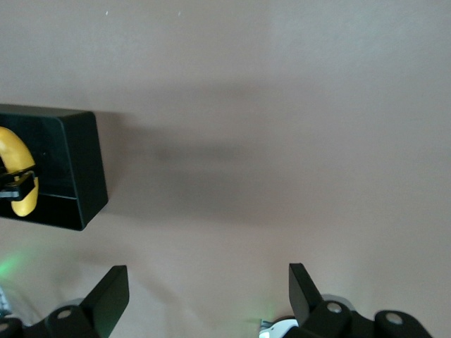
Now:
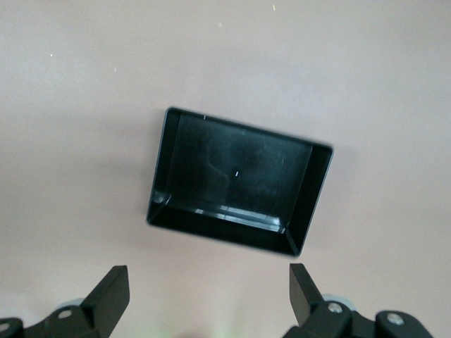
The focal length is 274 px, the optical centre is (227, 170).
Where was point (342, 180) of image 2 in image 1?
out of view
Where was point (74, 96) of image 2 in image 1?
[139, 61]
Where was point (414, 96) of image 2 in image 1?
out of view
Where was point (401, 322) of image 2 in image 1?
on the gripper
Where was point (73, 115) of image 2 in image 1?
[142, 83]
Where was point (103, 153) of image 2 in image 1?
[180, 124]
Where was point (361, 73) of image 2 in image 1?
out of view
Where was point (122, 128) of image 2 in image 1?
[197, 90]
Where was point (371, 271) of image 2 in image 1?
out of view
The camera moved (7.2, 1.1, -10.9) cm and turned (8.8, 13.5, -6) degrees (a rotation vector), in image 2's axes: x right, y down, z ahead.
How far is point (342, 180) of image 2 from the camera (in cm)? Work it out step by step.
In image 1: out of view, so can't triangulate
Depth by eye ≈ 61.6 cm
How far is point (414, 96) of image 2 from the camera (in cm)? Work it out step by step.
In image 1: out of view, so can't triangulate
Depth by eye ≈ 56.8 cm
